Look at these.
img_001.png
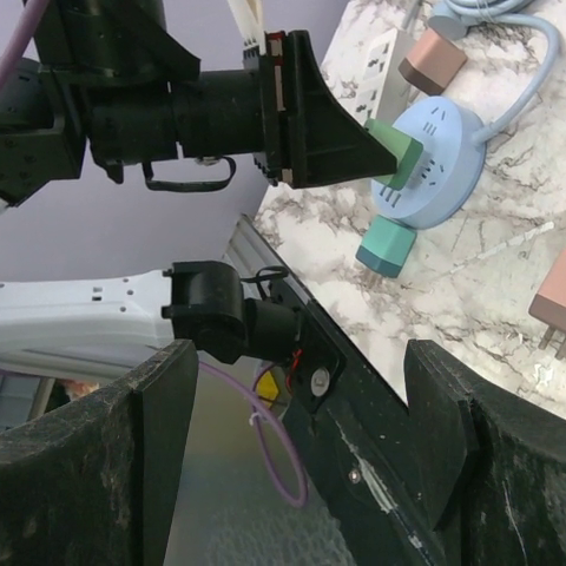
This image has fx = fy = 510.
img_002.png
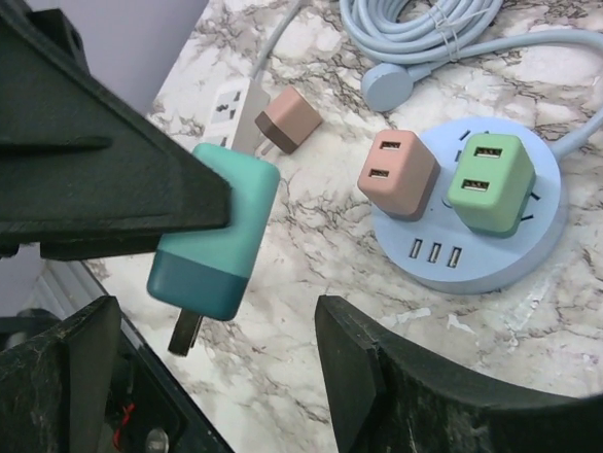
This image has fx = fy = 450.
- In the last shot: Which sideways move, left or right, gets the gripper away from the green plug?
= left
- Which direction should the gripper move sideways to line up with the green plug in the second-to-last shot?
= right
